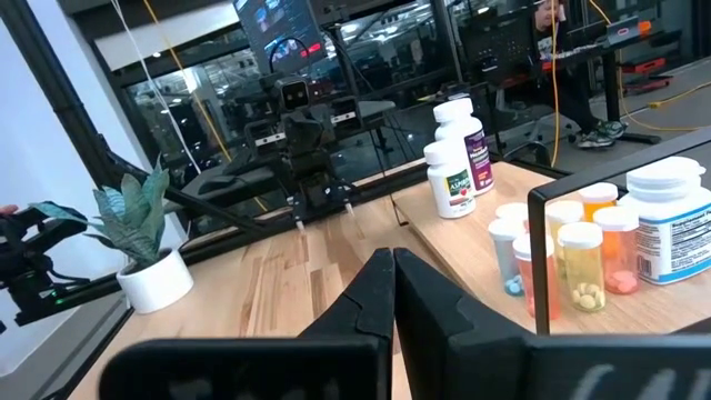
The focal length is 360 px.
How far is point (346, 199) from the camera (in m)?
0.743
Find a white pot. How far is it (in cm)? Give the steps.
Pixel: (153, 287)
Edges: (149, 266), (166, 306)
Size in the image = √((166 - 149)² + (306 - 266)²) = 43 px
Actual size ≈ 7.1 cm
Distance = focal length × actual size / size in the image = 360 × 7.1 / 43 = 59.4 cm
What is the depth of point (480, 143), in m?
0.483
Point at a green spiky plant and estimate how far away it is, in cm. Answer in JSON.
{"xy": [131, 228], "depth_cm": 55.2}
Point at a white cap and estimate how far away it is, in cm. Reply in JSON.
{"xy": [581, 233], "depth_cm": 24.6}
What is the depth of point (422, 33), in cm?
351.5
